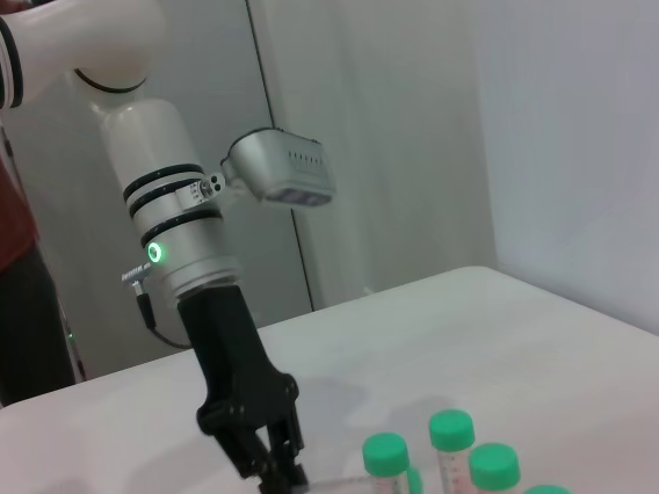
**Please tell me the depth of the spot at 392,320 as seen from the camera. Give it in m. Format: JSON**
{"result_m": 0.77}

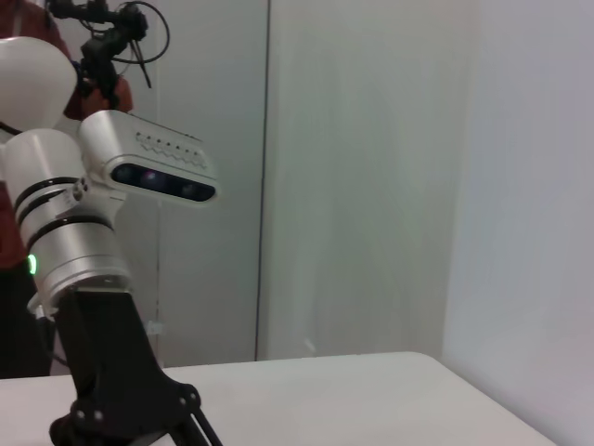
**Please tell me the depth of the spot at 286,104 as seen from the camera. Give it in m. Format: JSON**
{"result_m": 1.64}

